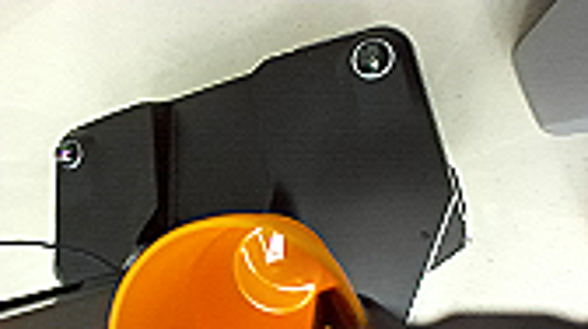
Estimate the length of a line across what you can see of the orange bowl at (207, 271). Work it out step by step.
True size ≈ 7.9 cm
Edge pixels: (127, 271), (341, 271)
Size in the image = 341 − 127 = 214 px
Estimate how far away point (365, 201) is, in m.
0.403
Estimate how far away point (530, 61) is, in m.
0.567
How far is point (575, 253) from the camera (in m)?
0.579
